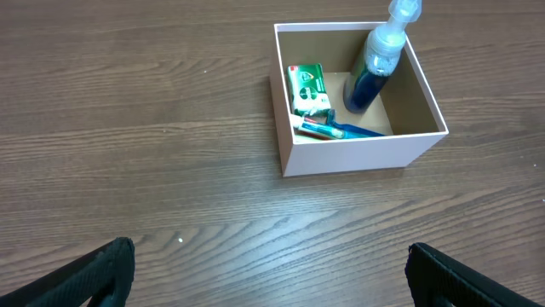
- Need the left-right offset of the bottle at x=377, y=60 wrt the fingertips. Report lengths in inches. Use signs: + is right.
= 5.3
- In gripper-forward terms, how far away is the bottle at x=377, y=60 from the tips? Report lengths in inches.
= 12.0
